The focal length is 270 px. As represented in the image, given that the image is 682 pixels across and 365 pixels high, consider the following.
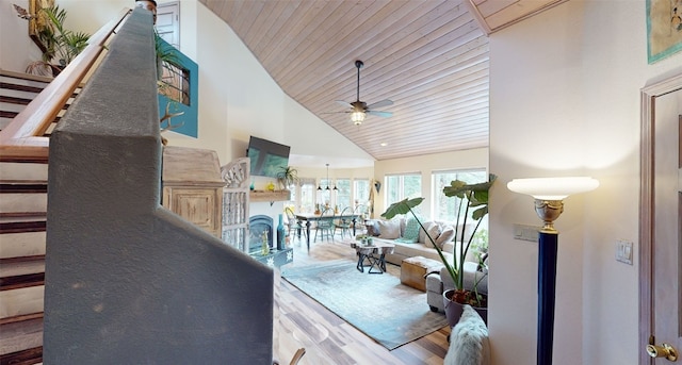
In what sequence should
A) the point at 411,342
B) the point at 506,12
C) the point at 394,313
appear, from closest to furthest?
the point at 506,12, the point at 411,342, the point at 394,313

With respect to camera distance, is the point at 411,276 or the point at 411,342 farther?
the point at 411,276

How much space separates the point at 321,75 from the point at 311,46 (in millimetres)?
646

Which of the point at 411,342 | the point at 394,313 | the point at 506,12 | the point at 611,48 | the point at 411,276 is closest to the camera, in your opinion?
the point at 611,48

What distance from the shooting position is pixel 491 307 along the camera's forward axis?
2.12 metres

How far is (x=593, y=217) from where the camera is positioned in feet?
5.31

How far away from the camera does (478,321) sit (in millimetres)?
2217

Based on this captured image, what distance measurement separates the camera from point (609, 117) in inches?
59.4

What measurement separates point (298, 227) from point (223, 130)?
142 inches

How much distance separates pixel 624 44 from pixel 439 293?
2.99m

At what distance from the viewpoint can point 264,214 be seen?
5426mm

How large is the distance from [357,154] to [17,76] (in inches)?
241

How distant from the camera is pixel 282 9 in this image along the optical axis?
386cm

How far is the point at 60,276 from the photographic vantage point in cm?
39

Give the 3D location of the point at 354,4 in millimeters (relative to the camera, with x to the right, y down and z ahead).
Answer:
(168, -2239, 3395)

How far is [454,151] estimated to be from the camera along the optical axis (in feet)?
20.7

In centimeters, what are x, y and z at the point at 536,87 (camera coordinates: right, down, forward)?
(136, -66, 187)

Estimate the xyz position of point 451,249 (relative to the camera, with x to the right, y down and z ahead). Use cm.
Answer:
(212, 129, 520)

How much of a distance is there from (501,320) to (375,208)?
647 cm

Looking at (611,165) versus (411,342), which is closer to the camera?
(611,165)

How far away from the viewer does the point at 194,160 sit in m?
2.05

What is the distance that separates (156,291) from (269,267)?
0.18 m

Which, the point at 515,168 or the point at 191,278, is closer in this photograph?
the point at 191,278
